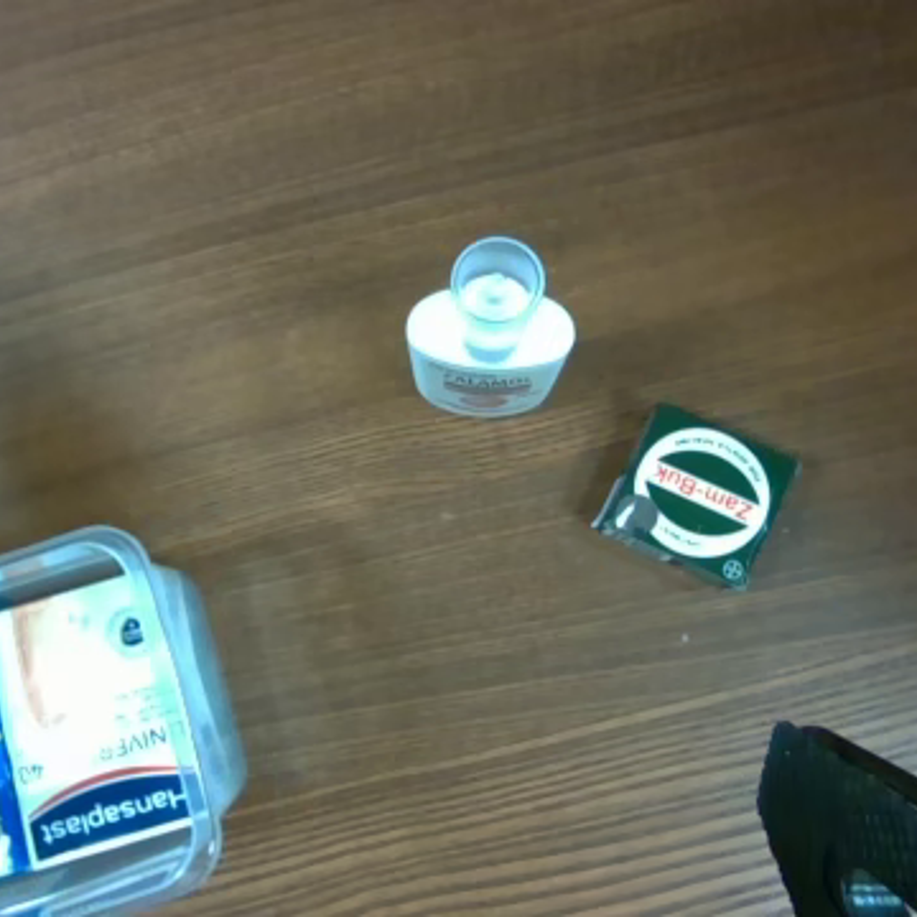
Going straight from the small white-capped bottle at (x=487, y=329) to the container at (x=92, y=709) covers 22.5 cm.
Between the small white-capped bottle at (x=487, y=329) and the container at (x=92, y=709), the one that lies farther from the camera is the container.
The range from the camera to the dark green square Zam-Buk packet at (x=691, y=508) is 35.7 cm.
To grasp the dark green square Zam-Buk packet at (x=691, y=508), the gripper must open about 6.3 cm.
